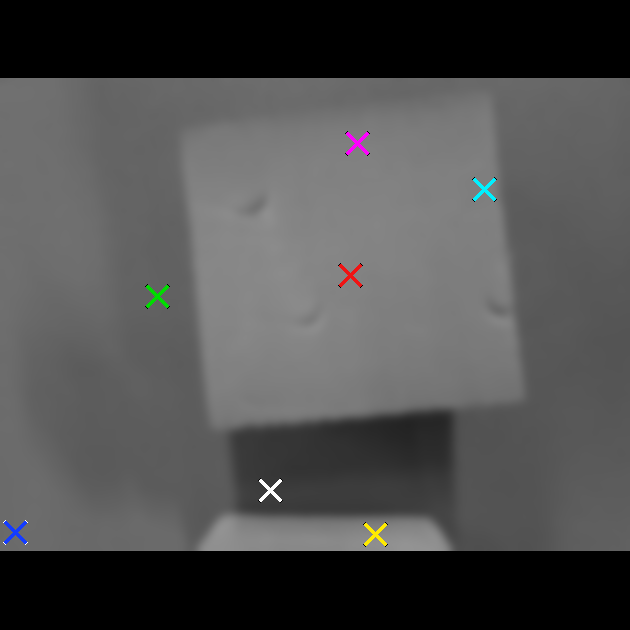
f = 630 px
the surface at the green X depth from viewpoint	18.2 cm
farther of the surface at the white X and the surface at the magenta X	the surface at the white X
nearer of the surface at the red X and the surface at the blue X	the surface at the red X
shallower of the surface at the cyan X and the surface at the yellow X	the surface at the cyan X
